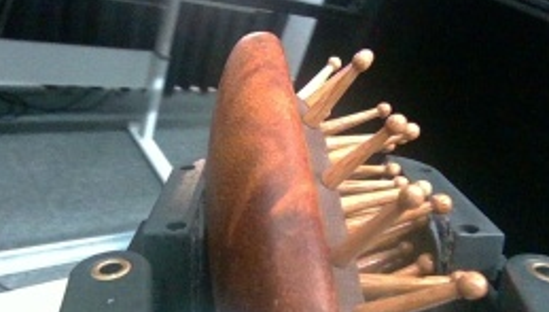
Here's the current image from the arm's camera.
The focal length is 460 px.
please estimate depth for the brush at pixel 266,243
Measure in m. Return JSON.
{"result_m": 0.068}
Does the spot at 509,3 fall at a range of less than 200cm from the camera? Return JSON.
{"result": true}
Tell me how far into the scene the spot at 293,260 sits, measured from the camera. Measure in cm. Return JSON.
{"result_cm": 6.6}
